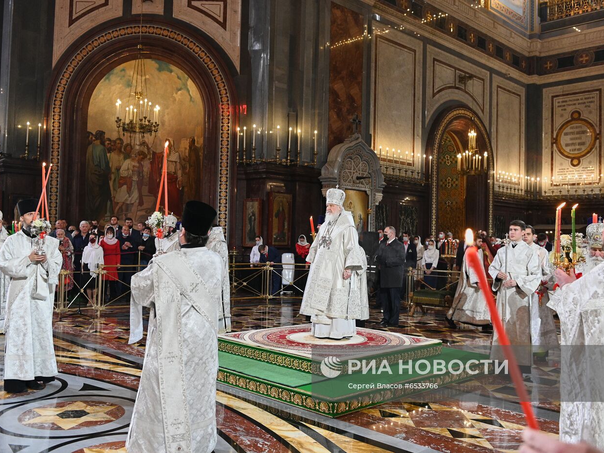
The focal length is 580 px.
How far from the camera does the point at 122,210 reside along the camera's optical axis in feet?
50.0

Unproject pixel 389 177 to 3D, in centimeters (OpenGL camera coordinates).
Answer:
(263, 148, -1733)

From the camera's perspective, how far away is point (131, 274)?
12493 mm

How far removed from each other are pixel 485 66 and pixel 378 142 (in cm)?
715

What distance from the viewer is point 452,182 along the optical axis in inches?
862

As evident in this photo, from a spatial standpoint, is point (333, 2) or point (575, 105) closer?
point (333, 2)

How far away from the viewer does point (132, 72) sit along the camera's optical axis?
50.2 feet

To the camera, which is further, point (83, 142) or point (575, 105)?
point (575, 105)

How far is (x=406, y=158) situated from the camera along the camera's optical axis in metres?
18.4

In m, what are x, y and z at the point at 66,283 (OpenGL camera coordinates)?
(-4.31, -1.05, -10.63)

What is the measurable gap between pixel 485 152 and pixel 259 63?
9.82 meters

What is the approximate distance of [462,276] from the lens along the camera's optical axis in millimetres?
9224

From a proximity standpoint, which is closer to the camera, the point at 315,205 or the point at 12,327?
the point at 12,327

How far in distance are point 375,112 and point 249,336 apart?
11513mm

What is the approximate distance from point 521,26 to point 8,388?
23.2m

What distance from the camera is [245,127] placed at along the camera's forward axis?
14.5 metres

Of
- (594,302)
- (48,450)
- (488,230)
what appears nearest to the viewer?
(594,302)

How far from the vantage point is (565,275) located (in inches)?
105

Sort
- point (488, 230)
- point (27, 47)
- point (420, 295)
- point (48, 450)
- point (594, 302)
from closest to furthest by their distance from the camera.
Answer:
point (594, 302)
point (48, 450)
point (420, 295)
point (27, 47)
point (488, 230)

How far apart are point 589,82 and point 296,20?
13.3 m

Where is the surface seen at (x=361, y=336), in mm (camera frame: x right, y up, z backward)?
(768, -1416, -7359)

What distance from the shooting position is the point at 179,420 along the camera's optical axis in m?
3.61

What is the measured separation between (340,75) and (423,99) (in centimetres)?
424
